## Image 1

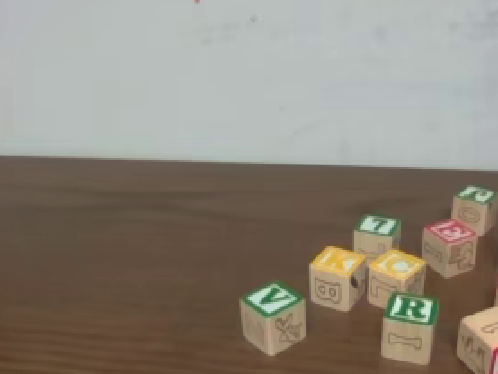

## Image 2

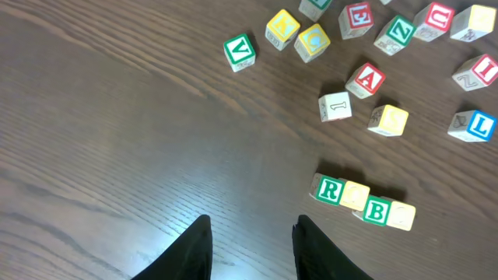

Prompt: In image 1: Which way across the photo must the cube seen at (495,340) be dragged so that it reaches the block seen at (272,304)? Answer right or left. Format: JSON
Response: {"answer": "left"}

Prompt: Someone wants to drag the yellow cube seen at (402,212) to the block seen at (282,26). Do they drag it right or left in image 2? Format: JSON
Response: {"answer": "left"}

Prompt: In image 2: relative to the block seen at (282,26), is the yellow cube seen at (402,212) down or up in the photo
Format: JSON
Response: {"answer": "down"}

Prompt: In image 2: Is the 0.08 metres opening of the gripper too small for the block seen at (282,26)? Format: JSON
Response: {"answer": false}

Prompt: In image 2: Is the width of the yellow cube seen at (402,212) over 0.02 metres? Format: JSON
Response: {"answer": true}

